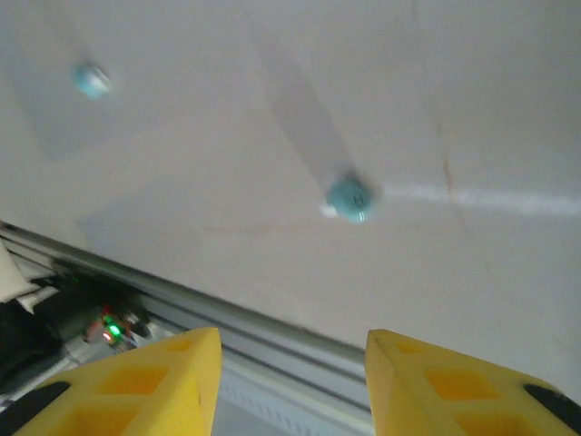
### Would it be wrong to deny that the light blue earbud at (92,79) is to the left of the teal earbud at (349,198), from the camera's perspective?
Yes

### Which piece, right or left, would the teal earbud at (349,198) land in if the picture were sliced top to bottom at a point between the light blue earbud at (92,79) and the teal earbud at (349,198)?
Right

